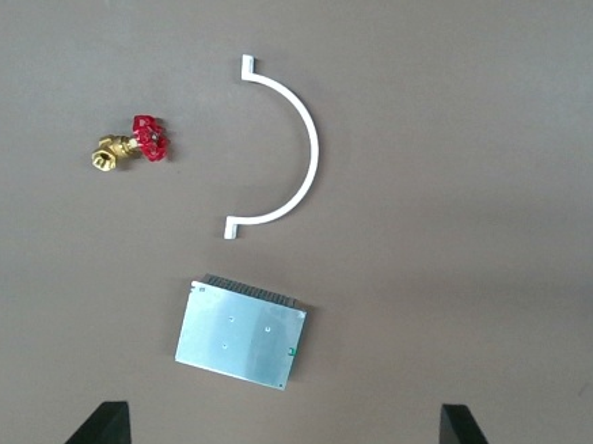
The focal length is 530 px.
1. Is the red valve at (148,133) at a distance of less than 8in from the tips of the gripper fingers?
no
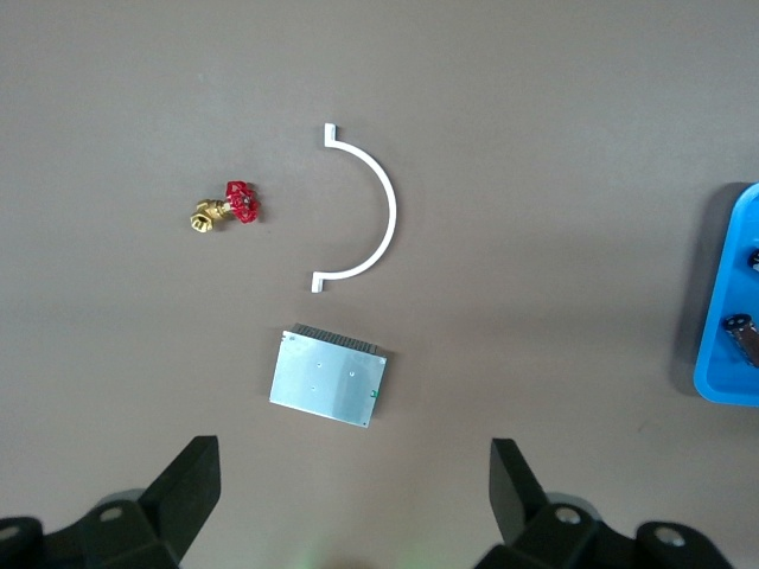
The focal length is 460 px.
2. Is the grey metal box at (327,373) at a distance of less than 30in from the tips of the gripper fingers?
yes
